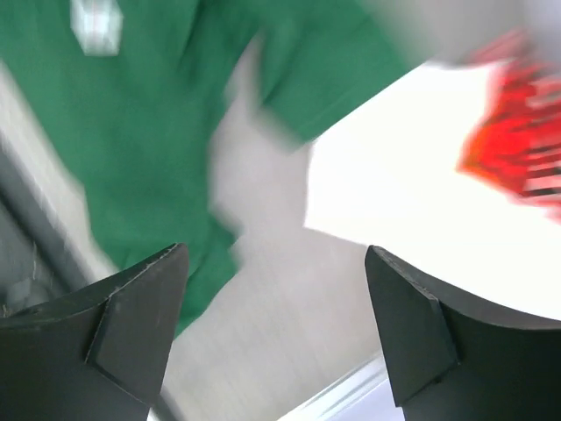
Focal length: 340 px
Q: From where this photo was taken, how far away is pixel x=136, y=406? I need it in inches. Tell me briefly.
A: 3.9 in from the camera.
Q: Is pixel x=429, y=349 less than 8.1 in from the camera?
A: Yes
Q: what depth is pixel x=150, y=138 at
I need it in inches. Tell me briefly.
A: That's 11.7 in.
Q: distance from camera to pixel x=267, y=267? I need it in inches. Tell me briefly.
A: Approximately 15.6 in.
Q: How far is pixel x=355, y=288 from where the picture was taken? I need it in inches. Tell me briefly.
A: Looks like 17.4 in.
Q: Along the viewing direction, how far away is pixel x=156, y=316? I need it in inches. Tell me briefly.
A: It's roughly 4.4 in from the lens.
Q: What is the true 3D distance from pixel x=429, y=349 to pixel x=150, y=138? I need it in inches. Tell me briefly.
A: My estimate is 10.9 in.
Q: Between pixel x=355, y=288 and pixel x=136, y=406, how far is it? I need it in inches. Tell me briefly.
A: Around 14.7 in, point to point.
